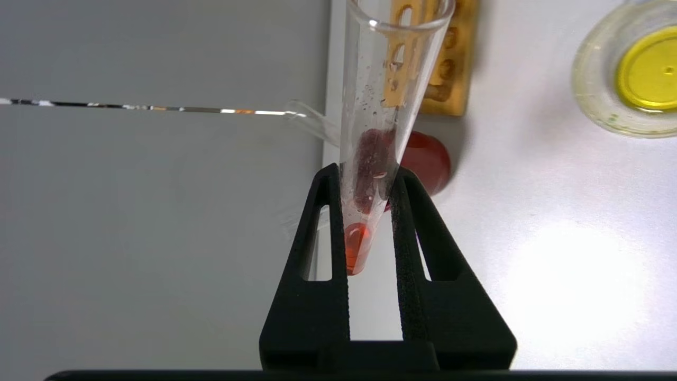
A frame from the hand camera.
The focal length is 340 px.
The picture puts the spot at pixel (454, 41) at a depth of 328 millimeters.
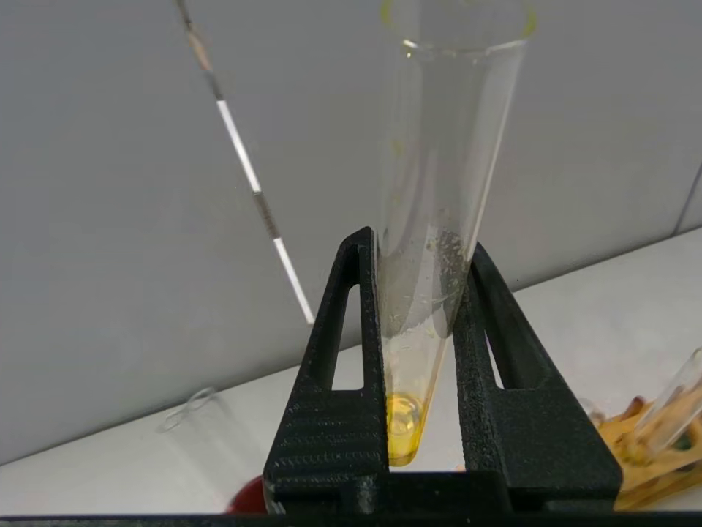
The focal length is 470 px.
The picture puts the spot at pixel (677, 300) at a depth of 439 millimeters.
